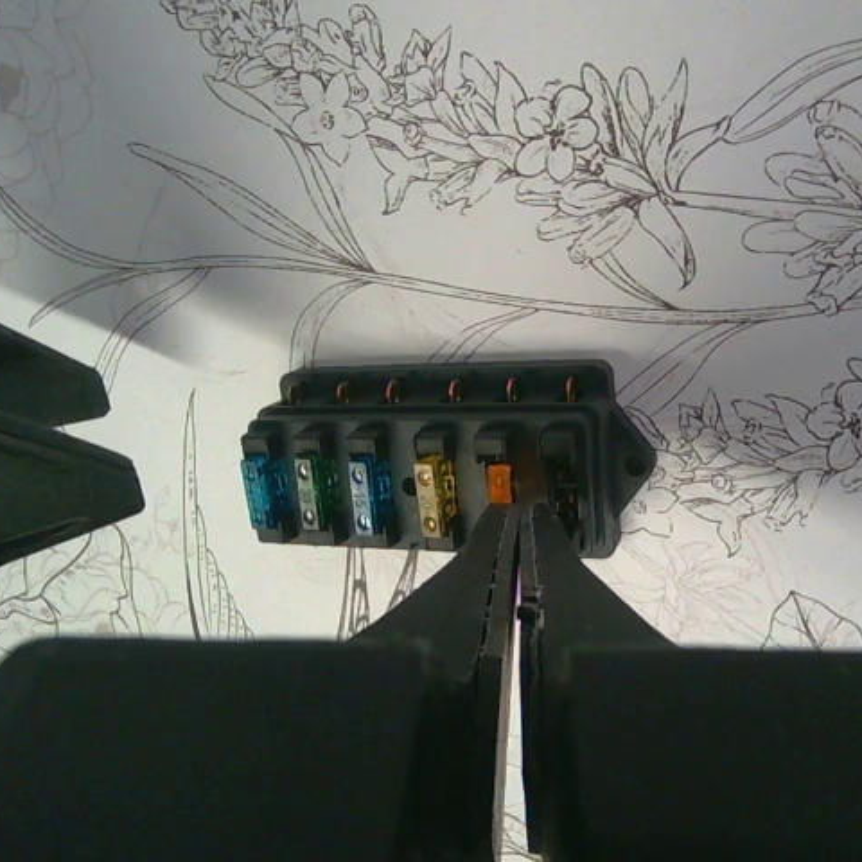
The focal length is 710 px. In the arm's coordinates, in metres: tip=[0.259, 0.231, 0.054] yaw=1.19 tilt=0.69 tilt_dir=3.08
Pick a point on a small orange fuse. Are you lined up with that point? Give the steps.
Small orange fuse: at (498, 474)
Going straight down, the gripper lands at: (525, 490)
Gap right in the picture ≈ -0.005 m
Gap up in the picture ≈ 0.004 m
Picture right, in the arm's axes = (cos(yaw), sin(yaw)) = (cos(1.19), sin(1.19)) = (0.372, 0.928)
Picture up, in the arm's axes = (-sin(yaw), cos(yaw)) = (-0.928, 0.372)
Move = gap right × picture right + gap up × picture up = -0.005 × (0.372, 0.928) + 0.004 × (-0.928, 0.372) = (-0.006, -0.003) m
Target = tip + move = (0.259, 0.231) + (-0.006, -0.003) = (0.253, 0.228) m
Length of the move = √((-0.006)² + (-0.003)²) = 0.007 m
Lined up (within 0.02 m)? 0.007 < 0.02, so yes
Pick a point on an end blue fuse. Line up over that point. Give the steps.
End blue fuse: at (266, 485)
Going straight down, the gripper lands at: (525, 490)
Gap right in the picture ≈ -0.067 m
Gap up in the picture ≈ -0.002 m
Picture right, in the arm's axes = (cos(yaw), sin(yaw)) = (cos(1.19), sin(1.19)) = (0.372, 0.928)
Picture up, in the arm's axes = (-sin(yaw), cos(yaw)) = (-0.928, 0.372)
Move = gap right × picture right + gap up × picture up = -0.067 × (0.372, 0.928) + (-0.002) × (-0.928, 0.372) = (-0.023, -0.063) m
Target = tip + move = (0.259, 0.231) + (-0.023, -0.063) = (0.236, 0.168) m
Length of the move = √((-0.023)² + (-0.063)²) = 0.067 m
Lined up before moving (within 0.02 m)? 0.067 ≥ 0.02, so no
